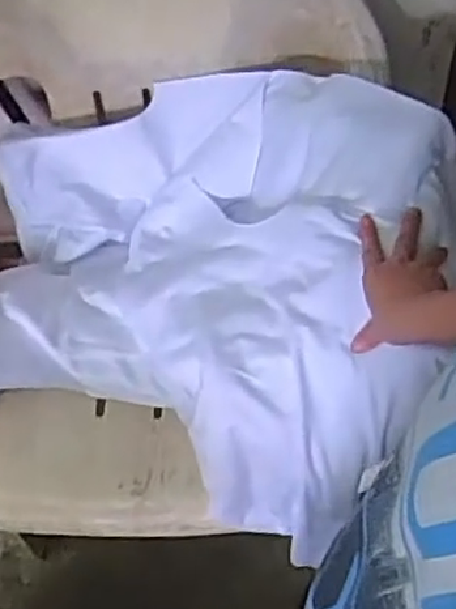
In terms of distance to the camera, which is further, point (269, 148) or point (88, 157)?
point (88, 157)

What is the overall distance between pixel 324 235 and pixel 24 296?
37.7 cm

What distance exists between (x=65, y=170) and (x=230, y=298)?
27.0 centimetres

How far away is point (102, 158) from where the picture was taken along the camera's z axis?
1.003 m

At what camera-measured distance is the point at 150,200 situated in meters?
1.019

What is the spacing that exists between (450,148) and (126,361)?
422 mm

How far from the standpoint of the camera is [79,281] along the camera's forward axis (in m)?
1.022

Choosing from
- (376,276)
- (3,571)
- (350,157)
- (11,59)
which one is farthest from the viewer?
(3,571)

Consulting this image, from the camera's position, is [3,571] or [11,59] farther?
[3,571]

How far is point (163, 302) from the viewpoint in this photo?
0.944m

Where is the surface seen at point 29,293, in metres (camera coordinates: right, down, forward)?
(-0.233, -0.013, 1.001)

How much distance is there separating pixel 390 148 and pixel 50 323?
42.5cm

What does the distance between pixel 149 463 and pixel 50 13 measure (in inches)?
20.12

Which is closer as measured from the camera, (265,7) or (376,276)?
(376,276)

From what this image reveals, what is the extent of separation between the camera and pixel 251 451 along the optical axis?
870mm

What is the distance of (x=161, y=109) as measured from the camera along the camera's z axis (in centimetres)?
97.2

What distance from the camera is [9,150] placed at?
101.4 centimetres

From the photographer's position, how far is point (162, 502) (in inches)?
37.80

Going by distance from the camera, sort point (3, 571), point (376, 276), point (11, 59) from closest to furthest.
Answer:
point (376, 276), point (11, 59), point (3, 571)

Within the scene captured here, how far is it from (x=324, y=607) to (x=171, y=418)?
0.574 meters

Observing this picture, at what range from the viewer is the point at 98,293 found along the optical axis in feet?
3.270

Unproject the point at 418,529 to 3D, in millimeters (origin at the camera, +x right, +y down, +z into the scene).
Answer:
(72, 85, 320)

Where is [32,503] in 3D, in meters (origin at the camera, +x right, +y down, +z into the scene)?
(-0.222, 0.226, 0.969)
